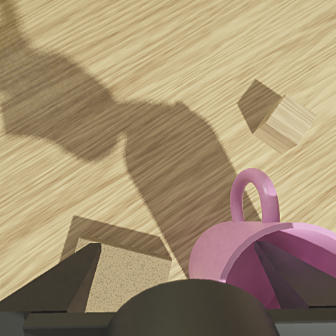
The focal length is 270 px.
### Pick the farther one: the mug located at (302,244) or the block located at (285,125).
block

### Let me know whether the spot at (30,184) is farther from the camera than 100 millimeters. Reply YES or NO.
YES

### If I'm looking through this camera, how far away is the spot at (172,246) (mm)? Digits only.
236

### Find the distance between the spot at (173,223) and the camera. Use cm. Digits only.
24

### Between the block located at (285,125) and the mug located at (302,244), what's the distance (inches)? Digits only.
4

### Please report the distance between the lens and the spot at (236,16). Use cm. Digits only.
28

